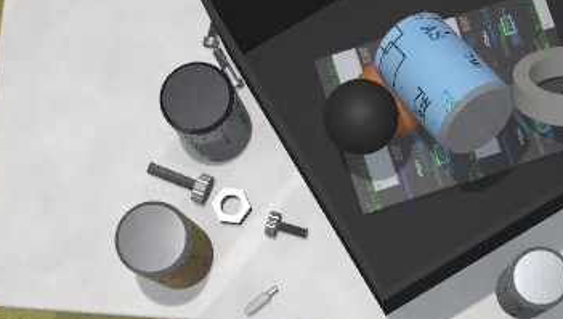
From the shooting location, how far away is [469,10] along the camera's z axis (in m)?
1.09

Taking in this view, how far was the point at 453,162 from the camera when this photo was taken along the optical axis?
1048 millimetres

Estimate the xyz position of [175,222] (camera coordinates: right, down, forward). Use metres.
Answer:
(-0.090, 0.054, 0.952)

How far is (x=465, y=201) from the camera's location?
104.8 centimetres

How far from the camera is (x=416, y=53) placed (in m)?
0.91

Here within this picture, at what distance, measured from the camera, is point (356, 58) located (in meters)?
1.08

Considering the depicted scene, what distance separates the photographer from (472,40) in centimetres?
107.1

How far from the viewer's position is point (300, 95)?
108.8 centimetres

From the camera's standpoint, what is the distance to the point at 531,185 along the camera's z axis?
104.5 centimetres

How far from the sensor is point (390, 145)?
3.472 feet
